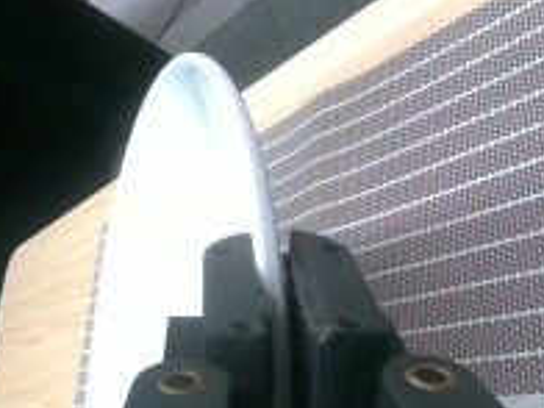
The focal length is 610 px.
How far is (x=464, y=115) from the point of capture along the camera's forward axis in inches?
9.36

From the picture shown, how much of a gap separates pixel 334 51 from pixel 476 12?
3.11 inches

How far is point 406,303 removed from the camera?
8.91 inches

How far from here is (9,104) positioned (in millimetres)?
1447

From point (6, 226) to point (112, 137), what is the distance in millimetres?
376

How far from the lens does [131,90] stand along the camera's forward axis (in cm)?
154.4

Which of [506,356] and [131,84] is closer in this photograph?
[506,356]

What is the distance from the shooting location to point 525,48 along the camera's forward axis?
0.750ft

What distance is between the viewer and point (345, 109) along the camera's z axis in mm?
290

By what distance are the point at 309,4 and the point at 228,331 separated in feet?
4.928

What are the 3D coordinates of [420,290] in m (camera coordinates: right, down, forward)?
(0.054, 0.032, 0.225)

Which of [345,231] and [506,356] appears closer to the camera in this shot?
[506,356]

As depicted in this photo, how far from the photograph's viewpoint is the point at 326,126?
0.976ft

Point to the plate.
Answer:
(184, 226)

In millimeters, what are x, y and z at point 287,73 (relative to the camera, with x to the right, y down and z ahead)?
(7, -71, 338)

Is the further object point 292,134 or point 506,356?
point 292,134

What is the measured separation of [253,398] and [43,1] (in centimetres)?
145.0

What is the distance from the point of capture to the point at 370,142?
27.1cm
